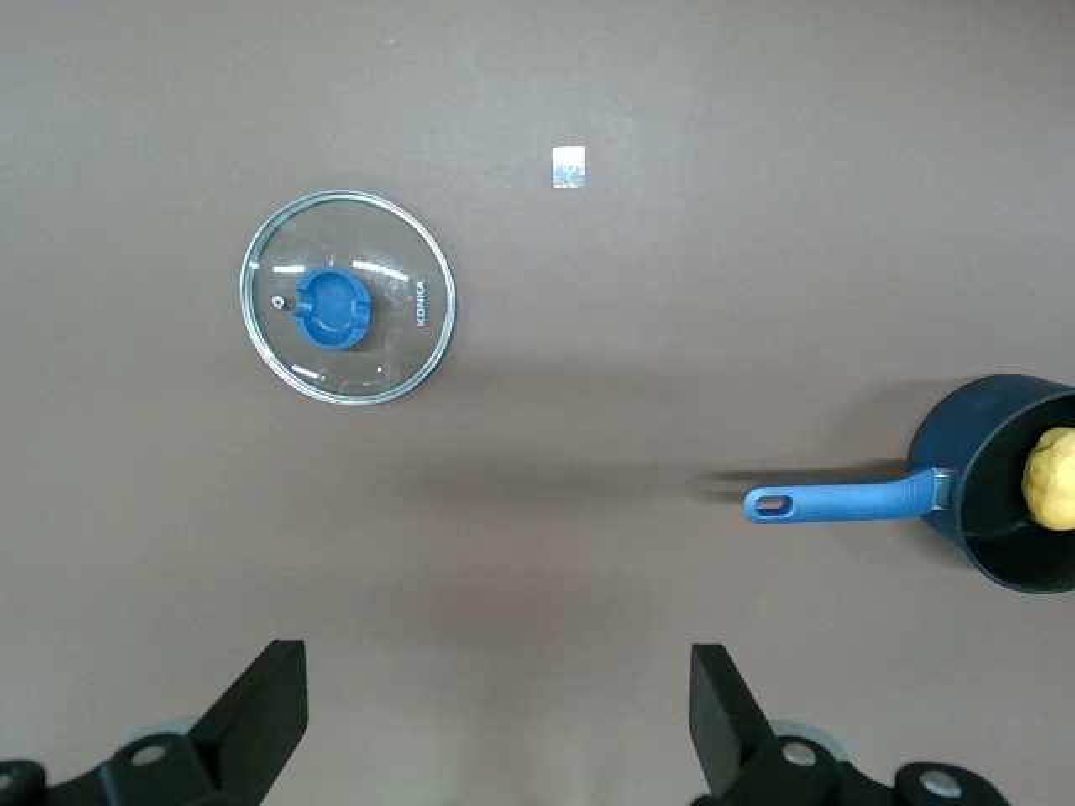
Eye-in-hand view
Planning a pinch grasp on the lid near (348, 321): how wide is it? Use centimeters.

17 cm

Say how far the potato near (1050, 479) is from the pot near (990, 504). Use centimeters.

6 cm

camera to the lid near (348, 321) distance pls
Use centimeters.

49 cm

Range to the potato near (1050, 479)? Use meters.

0.52 m

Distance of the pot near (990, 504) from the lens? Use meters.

0.56 m

